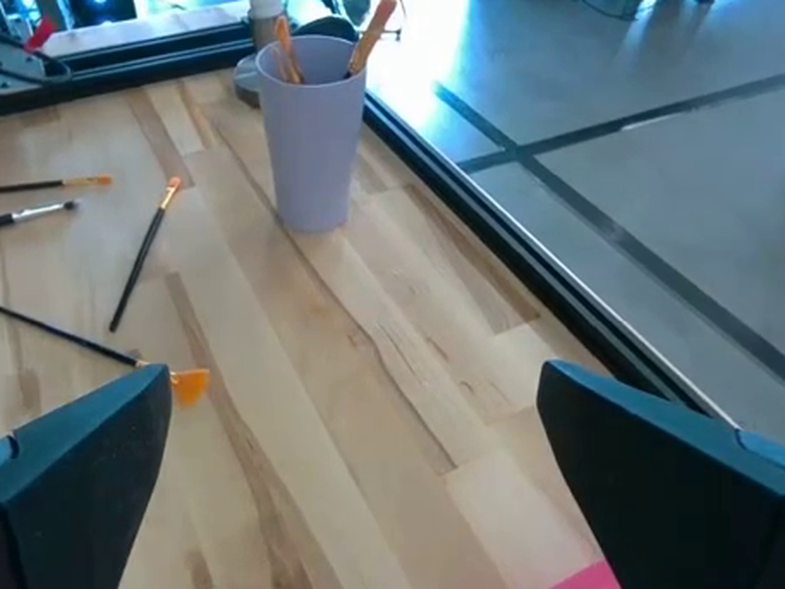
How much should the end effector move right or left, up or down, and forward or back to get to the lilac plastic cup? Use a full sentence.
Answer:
From the current fingertip position, the lilac plastic cup is reached by moving 15 millimetres to the left, 40 millimetres up and 289 millimetres forward.
